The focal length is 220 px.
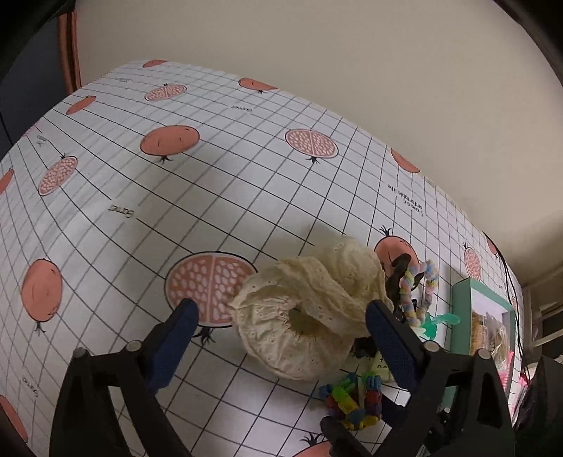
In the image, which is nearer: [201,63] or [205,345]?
[205,345]

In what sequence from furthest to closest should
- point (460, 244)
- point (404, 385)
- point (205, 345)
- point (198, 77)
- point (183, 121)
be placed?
1. point (198, 77)
2. point (460, 244)
3. point (183, 121)
4. point (205, 345)
5. point (404, 385)

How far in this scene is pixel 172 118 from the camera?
226mm

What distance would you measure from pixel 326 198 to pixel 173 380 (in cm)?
21.4

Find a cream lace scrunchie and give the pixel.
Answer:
(310,316)

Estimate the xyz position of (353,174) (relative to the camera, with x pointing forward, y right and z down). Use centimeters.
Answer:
(25.0, 9.1, -8.4)

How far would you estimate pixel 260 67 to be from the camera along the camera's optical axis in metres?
0.307

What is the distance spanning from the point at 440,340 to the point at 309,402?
167 mm

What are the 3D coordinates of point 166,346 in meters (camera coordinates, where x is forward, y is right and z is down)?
(0.069, -0.044, 0.041)

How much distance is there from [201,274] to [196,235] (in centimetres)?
3.3

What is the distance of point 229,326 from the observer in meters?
0.143

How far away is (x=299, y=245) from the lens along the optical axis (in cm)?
18.6

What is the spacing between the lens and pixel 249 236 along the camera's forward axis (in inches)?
7.03

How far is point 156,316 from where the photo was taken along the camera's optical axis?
131mm

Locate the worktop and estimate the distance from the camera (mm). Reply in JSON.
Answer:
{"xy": [141, 197], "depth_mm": 168}

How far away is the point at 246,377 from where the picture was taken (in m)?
0.129

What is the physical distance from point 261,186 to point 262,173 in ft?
0.057

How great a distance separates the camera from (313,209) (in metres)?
0.208

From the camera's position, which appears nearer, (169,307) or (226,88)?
(169,307)
